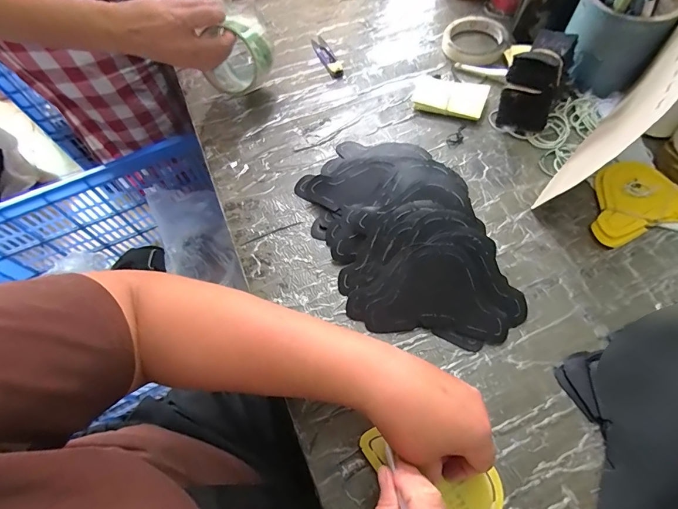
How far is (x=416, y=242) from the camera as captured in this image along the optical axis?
367mm

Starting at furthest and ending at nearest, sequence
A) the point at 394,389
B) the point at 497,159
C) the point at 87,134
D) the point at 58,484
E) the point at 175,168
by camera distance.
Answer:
the point at 175,168 → the point at 87,134 → the point at 497,159 → the point at 394,389 → the point at 58,484

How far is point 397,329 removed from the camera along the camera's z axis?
1.192ft

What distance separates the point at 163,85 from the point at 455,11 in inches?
22.11

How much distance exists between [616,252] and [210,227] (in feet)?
2.669

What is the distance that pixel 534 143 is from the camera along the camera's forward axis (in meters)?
0.464

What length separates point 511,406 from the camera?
1.079 feet

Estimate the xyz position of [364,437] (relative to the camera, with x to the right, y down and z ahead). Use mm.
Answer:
(22, 160, 319)

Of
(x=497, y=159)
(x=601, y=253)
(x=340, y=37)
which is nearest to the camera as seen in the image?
(x=601, y=253)

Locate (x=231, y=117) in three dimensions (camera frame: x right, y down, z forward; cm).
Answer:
(-14.9, -19.0, 50.6)

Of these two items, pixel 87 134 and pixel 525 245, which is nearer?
pixel 525 245

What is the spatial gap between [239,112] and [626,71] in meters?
0.503

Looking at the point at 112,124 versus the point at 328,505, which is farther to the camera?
the point at 112,124

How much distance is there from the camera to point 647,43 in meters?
0.428

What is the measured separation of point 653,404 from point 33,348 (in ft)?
1.522

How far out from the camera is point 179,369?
0.900 ft

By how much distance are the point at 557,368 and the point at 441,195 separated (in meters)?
0.198

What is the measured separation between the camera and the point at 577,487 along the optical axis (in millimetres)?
298

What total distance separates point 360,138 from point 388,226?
0.546 ft

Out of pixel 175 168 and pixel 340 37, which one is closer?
pixel 340 37

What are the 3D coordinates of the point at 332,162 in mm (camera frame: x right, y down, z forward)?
(-9, -118, 466)

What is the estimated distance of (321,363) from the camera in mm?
261

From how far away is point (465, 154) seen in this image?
46.5cm
